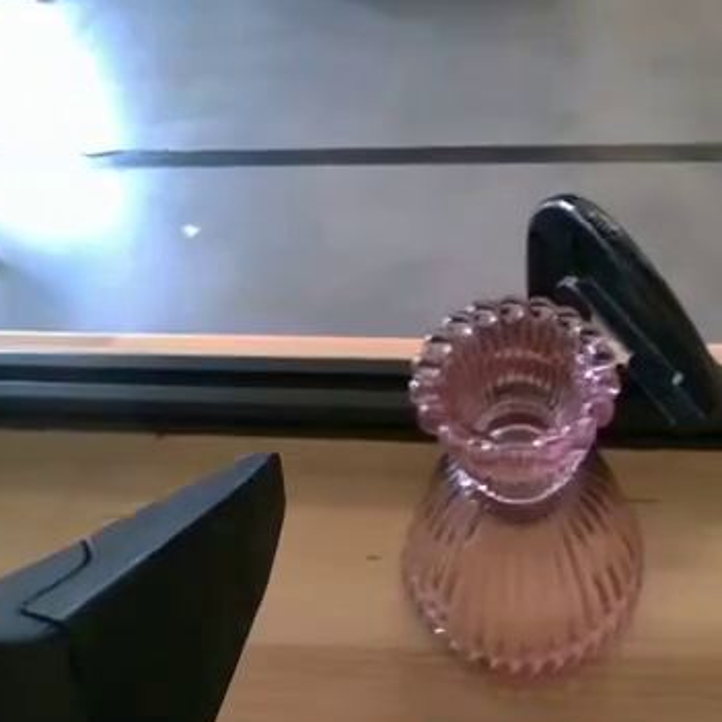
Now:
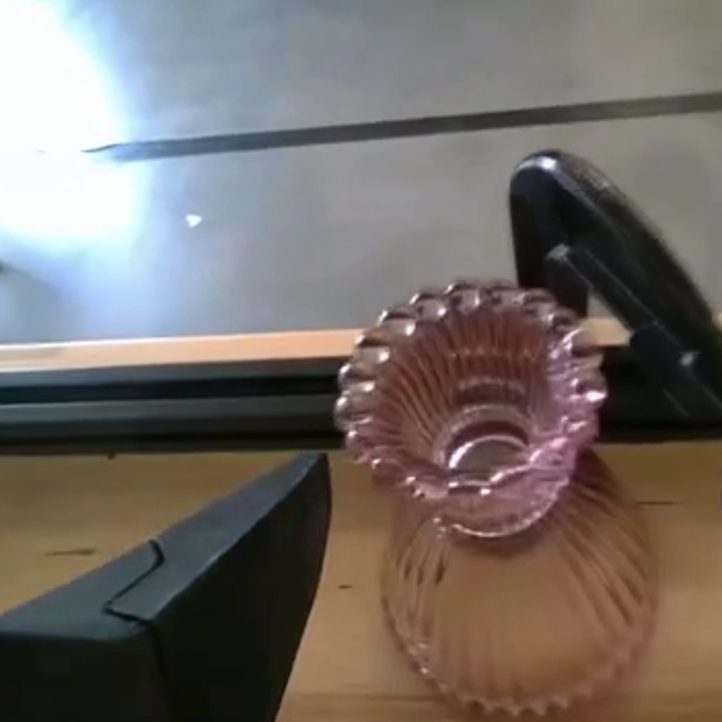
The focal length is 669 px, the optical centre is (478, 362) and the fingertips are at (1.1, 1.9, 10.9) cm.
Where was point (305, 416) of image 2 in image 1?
[330, 408]
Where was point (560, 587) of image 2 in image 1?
[567, 558]
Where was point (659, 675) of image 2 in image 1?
[639, 644]
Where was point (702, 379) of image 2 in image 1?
[690, 396]
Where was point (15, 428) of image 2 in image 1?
[80, 403]
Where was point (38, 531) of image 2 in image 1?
[93, 497]
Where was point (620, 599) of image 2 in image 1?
[614, 575]
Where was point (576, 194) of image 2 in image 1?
[591, 234]
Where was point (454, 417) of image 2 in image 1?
[491, 407]
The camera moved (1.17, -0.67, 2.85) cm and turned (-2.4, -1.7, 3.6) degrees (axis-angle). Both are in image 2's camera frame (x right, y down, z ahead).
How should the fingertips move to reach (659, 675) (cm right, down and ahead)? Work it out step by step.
Match in image 1: (639, 644)
Lens distortion: small
With the camera's turn undone = (639, 644) rotated by (2.4, 1.7, -3.6) degrees = (674, 603)
Parallax in y = 603 - 675 = -72 px
Pixels from centre = 603 - 362 = 241 px
Depth = (focal length · move down - pixels from centre · move ahead) / parallax = (669 · (-0.67) - 241 · 2.85) / (-72) = (-448.23 - 686.85) / (-72) = -1135.08 / (-72) = 15.8 cm
Right of the camera = (x - centre x) · depth / focal length = (659 - 478) · 15.8 / 669 = 4.3 cm
Down from the camera = (y - centre y) · depth / focal length = (675 - 362) · 15.8 / 669 = 7.4 cm
Offset = (right, down, depth) - fingertips = (4.3, 7.4, 15.8) - (1.1, 1.9, 10.9) = (3.2, 5.5, 4.9) cm
If I closed now, would that point be between the fingertips? no
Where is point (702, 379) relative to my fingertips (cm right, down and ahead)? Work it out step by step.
Match in image 1: (690, 396)
Lens distortion: small
With the camera's turn undone = (690, 396) rotated by (2.4, 1.7, -3.6) degrees = (713, 354)
Parallax in y = 354 - 379 = -25 px
Pixels from centre = 354 - 362 = -8 px
Depth = (focal length · move down - pixels from centre · move ahead) / parallax = (669 · (-0.67) - (-8) · 2.85) / (-25) = (-448.23 - (-22.8)) / (-25) = -425.43 / (-25) = 17.0 cm
Right of the camera = (x - centre x) · depth / focal length = (702 - 478) · 17.0 / 669 = 5.7 cm
Down from the camera = (y - centre y) · depth / focal length = (379 - 362) · 17.0 / 669 = 0.4 cm
Offset = (right, down, depth) - fingertips = (5.7, 0.4, 17.0) - (1.1, 1.9, 10.9) = (4.6, -1.5, 6.1) cm
If I closed now, would that point be between the fingertips? no
